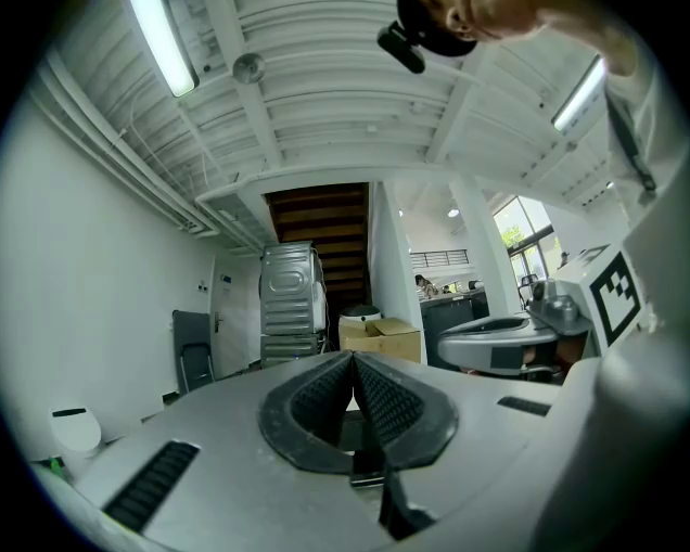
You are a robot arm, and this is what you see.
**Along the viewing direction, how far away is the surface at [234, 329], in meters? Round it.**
2.71 m

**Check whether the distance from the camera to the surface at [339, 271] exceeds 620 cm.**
no

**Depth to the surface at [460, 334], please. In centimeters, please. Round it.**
13 cm

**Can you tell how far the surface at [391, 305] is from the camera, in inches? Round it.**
70 in

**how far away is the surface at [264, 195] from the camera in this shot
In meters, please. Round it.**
1.67 m

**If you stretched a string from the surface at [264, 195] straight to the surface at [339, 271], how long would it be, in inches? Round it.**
63 in

